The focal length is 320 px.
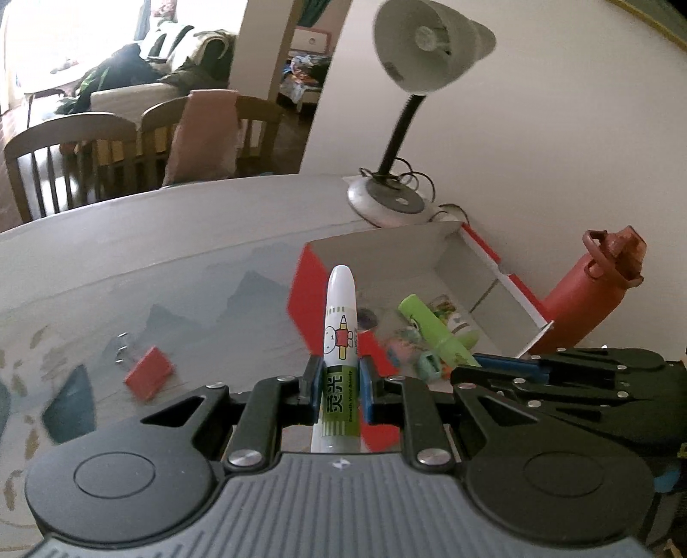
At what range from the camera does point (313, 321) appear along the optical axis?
1.080 feet

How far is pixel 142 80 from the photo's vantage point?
1.314 m

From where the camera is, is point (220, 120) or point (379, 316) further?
point (220, 120)

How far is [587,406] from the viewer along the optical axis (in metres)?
0.109

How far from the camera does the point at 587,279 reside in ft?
1.120

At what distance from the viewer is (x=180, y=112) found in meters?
0.720

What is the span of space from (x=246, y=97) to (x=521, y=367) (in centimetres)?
94.2

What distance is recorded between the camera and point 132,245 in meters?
0.368

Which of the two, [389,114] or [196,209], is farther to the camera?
[389,114]

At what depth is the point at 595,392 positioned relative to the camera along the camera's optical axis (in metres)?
0.117

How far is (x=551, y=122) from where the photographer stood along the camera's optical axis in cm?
47.1

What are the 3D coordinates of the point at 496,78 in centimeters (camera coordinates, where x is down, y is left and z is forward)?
(-44.4, -33.1, 52.3)

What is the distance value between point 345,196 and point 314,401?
0.538 m

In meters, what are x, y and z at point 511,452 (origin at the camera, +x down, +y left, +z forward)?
(0.036, -0.037, 0.056)

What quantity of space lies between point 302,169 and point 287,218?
732 millimetres

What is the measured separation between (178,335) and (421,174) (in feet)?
2.203

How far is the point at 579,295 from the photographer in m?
0.358

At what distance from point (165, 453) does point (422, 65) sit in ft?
1.486

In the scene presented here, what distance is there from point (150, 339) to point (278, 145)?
2316mm

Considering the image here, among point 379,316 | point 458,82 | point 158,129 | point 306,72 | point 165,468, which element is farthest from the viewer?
point 306,72

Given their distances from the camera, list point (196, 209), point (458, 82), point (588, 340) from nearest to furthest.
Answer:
point (196, 209) → point (588, 340) → point (458, 82)

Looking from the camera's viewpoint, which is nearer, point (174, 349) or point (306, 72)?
point (174, 349)

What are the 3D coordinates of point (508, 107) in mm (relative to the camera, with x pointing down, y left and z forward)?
(-372, -348, 530)
